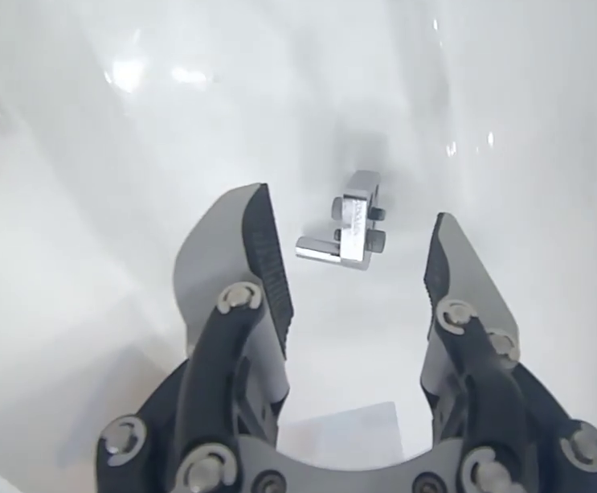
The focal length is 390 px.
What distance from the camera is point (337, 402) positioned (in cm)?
26.7

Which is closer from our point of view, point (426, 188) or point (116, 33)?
point (116, 33)

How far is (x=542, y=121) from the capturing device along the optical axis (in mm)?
150

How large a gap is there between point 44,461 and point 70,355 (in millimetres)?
44

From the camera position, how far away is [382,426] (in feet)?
0.93

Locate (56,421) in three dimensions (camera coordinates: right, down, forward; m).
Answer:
(-0.101, 0.073, 0.167)

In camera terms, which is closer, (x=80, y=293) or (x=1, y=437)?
(x=1, y=437)

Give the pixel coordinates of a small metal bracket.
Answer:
(353, 236)

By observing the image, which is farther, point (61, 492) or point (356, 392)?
point (356, 392)

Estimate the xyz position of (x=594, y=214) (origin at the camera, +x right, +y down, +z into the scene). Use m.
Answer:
(0.143, -0.015, 0.172)

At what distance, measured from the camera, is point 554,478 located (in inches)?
2.51

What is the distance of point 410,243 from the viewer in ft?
0.61

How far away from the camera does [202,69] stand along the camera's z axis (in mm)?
147

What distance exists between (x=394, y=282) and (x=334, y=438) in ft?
0.51

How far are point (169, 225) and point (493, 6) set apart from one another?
6.42 inches

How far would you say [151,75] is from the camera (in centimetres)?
14.9

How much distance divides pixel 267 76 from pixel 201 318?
97mm

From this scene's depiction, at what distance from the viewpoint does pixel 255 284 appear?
10.3 centimetres
